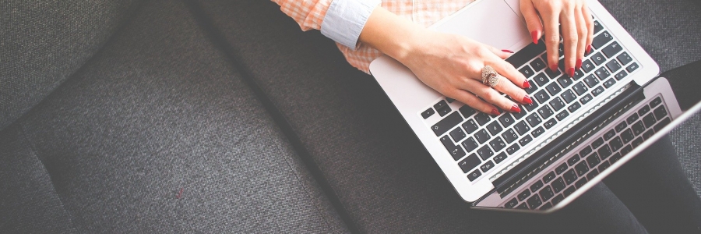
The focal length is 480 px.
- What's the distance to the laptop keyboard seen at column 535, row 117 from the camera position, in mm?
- ~634 millimeters
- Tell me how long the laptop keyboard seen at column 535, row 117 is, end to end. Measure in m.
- ~0.268 meters
